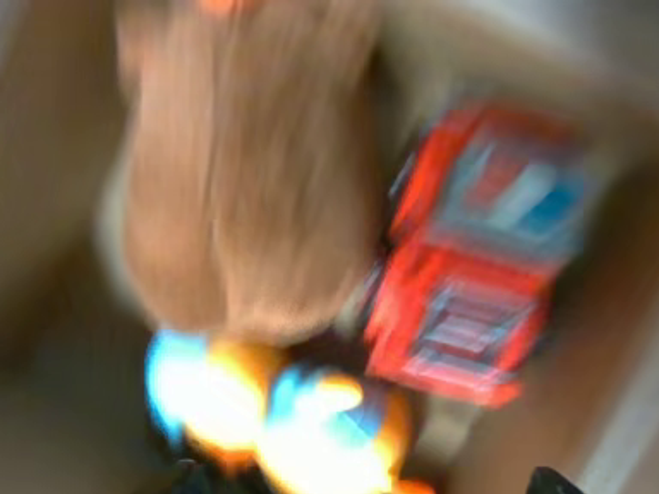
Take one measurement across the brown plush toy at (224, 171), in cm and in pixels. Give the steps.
Real size ≈ 7.1 cm
Endpoints: (130, 173), (375, 168)
Apparent size = √((375 − 130)² + (173 − 168)²) = 245 px
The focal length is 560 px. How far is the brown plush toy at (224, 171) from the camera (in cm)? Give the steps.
Depth = focal length × real size / apparent size = 560 × 7.1 / 245 = 16.2 cm
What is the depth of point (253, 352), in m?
0.204
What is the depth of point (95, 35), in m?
0.175
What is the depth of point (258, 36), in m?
0.154
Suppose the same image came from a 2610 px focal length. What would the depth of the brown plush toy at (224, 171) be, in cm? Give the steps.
Depth = focal length × real size / apparent size = 2610 × 7.1 / 245 = 75.6 cm
